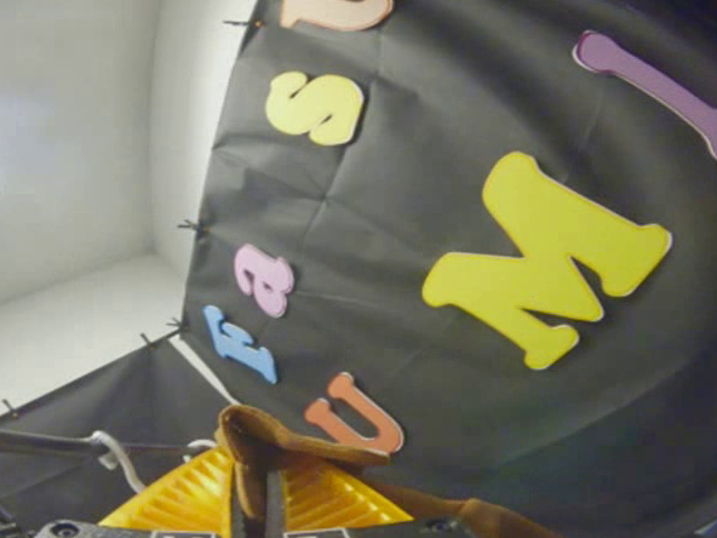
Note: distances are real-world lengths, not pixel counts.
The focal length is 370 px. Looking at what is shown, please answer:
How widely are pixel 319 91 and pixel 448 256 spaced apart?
0.402 m

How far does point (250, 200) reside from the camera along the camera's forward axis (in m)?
0.813

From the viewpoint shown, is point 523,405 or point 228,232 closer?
point 523,405

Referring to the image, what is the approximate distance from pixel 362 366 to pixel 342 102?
63.1 centimetres

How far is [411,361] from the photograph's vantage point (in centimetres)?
73.5

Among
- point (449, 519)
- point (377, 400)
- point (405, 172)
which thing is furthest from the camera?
point (377, 400)

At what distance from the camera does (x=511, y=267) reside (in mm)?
543

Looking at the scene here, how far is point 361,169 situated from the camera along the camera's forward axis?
2.078ft

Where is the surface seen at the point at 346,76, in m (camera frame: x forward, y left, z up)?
(0.560, -0.015, 0.392)

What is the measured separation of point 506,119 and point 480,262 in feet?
0.892

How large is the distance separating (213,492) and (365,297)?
0.666 metres

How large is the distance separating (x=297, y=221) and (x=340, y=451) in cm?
68.2

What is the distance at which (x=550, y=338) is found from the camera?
0.540 m

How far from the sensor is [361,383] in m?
0.835

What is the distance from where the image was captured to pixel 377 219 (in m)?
0.660

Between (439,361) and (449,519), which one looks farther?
(439,361)

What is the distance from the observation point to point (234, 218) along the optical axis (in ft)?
2.853

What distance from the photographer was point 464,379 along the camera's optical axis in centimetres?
67.8

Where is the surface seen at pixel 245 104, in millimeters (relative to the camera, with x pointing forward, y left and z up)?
(702, 210, 423)

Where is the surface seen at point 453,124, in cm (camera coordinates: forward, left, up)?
(50.6, -16.7, 25.8)

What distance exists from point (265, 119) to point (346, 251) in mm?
357

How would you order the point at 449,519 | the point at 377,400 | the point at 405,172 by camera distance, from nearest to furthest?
the point at 449,519, the point at 405,172, the point at 377,400

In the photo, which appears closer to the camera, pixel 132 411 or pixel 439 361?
pixel 439 361
